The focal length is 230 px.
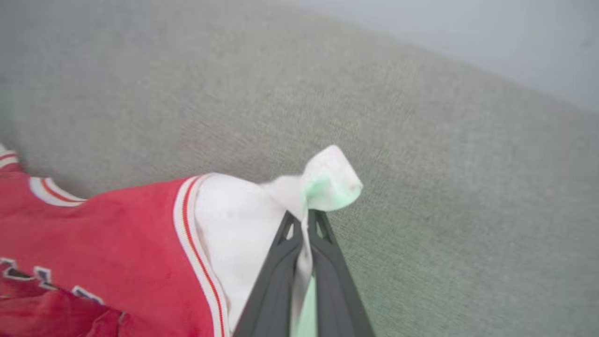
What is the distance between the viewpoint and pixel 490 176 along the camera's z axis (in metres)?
0.18

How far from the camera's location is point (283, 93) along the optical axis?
0.21 metres

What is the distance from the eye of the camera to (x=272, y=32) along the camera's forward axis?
0.765 feet

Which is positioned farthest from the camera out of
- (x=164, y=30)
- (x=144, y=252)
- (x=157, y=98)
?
(x=164, y=30)

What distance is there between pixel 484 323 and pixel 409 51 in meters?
0.23

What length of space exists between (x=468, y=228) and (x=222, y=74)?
245 mm

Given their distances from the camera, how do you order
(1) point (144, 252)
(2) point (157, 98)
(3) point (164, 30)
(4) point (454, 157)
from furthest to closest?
1. (3) point (164, 30)
2. (2) point (157, 98)
3. (4) point (454, 157)
4. (1) point (144, 252)

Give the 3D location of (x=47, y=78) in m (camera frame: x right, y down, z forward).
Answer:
(-0.284, -0.101, 0.247)

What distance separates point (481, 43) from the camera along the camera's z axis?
302 millimetres

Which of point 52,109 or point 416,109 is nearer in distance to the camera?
point 416,109

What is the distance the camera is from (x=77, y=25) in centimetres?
26.4

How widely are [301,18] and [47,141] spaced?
28.9 cm

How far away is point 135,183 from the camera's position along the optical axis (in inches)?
7.89

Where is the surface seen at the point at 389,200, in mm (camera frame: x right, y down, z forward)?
(69, 25, 178)

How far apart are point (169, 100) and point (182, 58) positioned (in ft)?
0.16

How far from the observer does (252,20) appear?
241 millimetres

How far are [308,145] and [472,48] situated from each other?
0.984ft

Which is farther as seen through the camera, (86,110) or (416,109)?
(86,110)

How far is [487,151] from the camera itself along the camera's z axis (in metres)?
0.18

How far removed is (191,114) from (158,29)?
12.0 cm

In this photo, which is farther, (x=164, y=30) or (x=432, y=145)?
(x=164, y=30)

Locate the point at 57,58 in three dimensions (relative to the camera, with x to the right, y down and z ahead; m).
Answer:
(-0.280, -0.126, 0.253)

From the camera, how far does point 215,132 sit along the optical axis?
0.20 m
